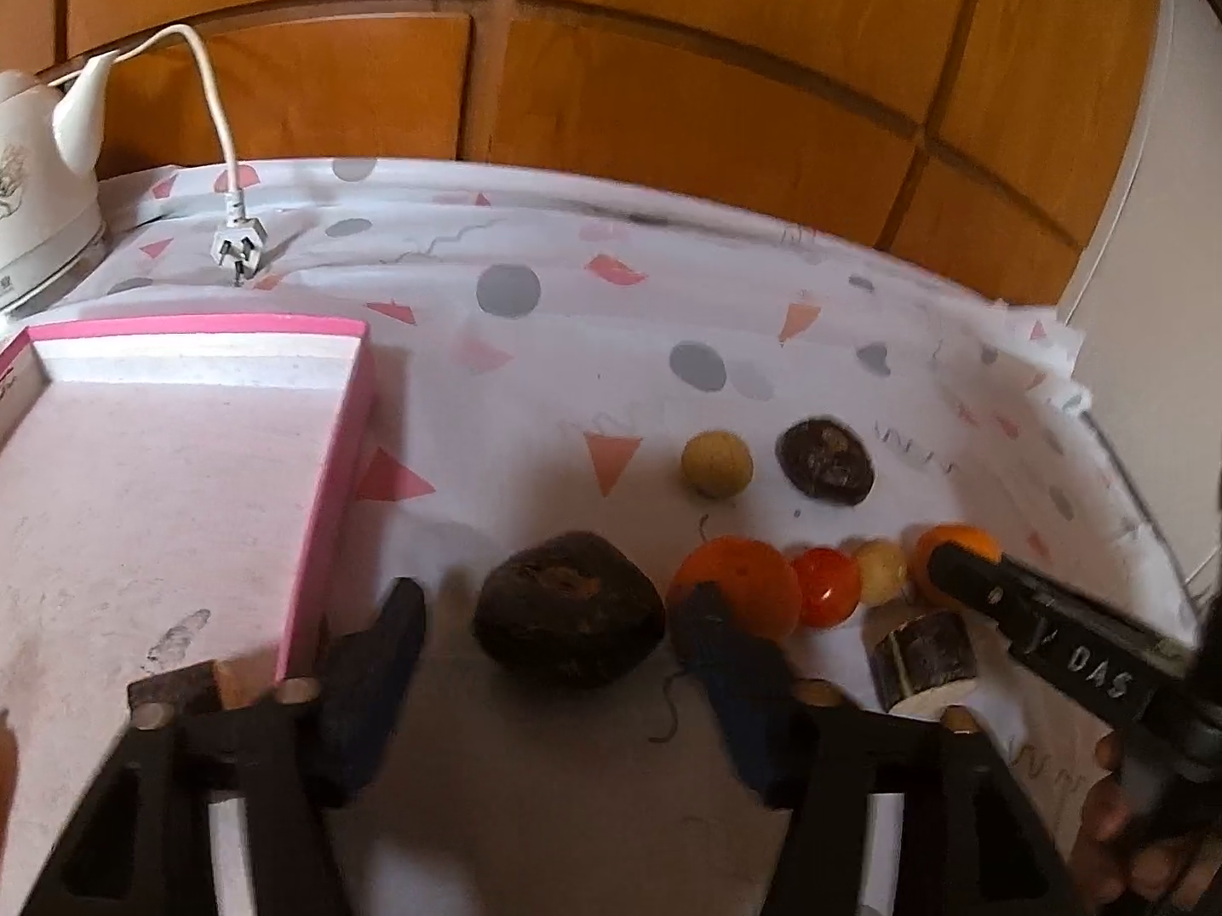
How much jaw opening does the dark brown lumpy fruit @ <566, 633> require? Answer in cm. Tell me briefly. The dark brown lumpy fruit @ <566, 633> has a width of 4.2 cm.
